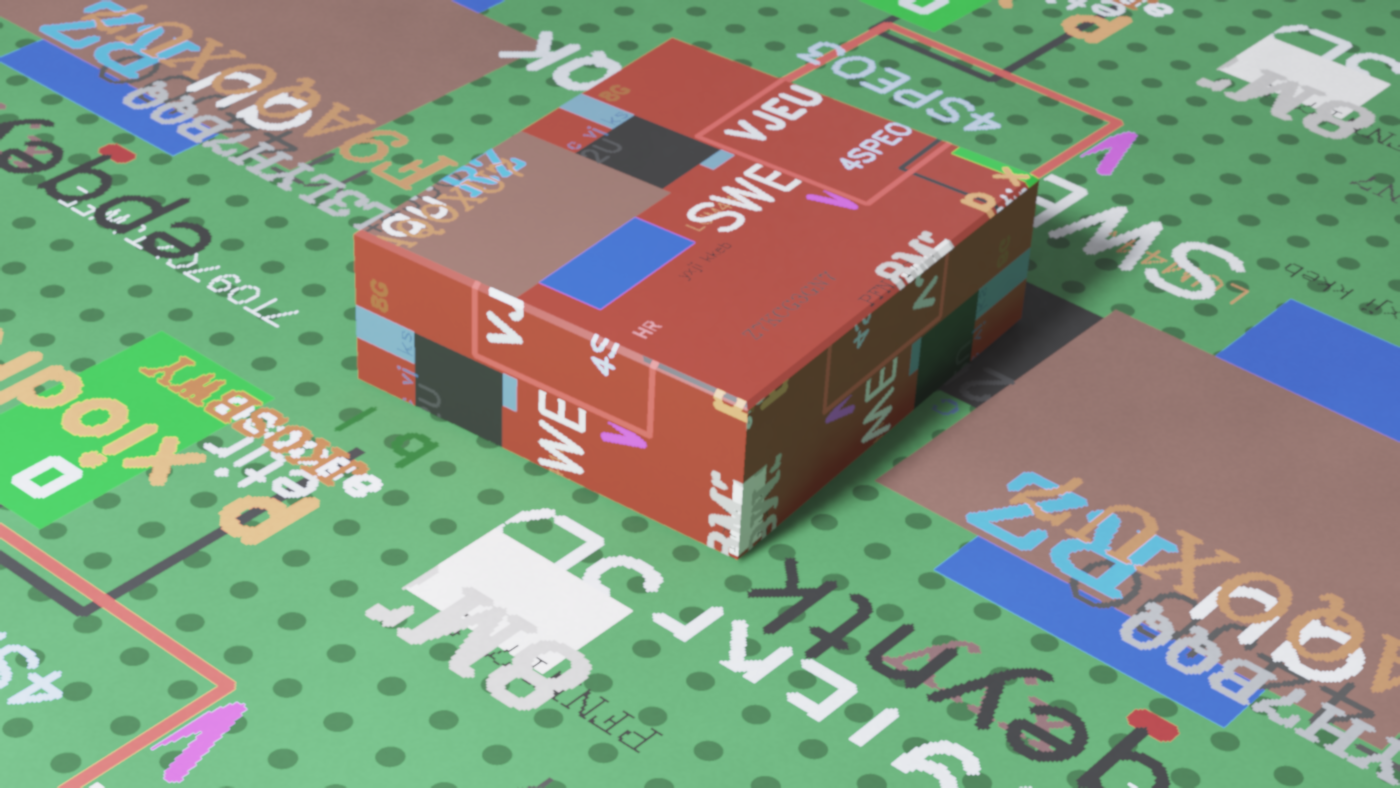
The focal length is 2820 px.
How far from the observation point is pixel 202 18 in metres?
0.541

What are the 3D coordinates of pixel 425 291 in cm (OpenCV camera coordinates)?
(-4.1, -1.5, 42.5)

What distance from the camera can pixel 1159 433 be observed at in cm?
44.3

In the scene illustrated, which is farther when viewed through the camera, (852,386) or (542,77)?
(542,77)

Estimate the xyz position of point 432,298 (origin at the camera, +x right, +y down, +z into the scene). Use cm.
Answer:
(-4.0, -1.4, 42.5)

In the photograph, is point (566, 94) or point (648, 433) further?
point (566, 94)

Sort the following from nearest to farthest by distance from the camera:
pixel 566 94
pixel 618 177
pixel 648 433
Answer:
pixel 648 433, pixel 618 177, pixel 566 94

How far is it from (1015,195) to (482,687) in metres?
0.123

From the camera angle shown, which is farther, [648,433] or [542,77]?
[542,77]

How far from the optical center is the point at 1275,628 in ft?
1.328

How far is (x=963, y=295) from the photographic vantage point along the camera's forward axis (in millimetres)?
443

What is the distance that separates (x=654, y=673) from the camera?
391 millimetres

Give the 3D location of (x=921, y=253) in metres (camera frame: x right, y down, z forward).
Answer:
(0.034, -0.021, 0.430)

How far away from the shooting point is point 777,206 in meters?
0.439

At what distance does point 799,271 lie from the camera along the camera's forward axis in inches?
16.70

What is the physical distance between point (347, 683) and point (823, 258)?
0.099 meters

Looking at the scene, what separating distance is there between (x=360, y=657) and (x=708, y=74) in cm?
13.1

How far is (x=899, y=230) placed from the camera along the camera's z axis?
435 mm

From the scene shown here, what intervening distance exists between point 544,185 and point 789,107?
0.157 feet

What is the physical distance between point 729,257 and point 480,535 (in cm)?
5.7

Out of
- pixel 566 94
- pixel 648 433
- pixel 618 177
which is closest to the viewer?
pixel 648 433

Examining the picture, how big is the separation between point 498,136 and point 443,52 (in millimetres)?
33

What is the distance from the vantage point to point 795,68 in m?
0.535
